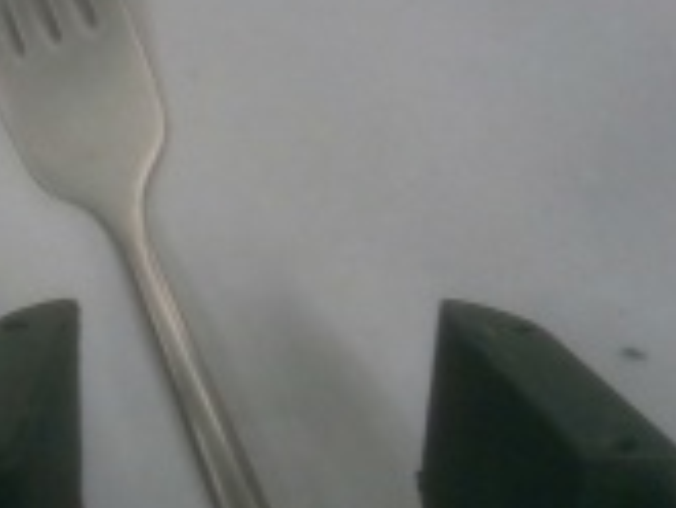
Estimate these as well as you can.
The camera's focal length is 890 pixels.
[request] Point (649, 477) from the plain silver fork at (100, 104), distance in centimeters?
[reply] Roughly 9.4 cm in a straight line.
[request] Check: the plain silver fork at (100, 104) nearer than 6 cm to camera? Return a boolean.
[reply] False
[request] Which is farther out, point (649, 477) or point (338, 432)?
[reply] Point (338, 432) is the farther one.
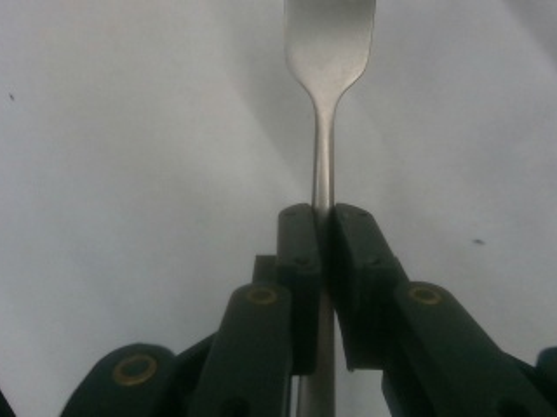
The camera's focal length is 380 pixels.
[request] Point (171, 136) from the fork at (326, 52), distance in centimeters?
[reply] Roughly 7.9 cm in a straight line.
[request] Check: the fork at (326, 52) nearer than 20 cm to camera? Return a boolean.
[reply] True
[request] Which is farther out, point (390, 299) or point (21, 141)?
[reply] Point (21, 141) is the farther one.
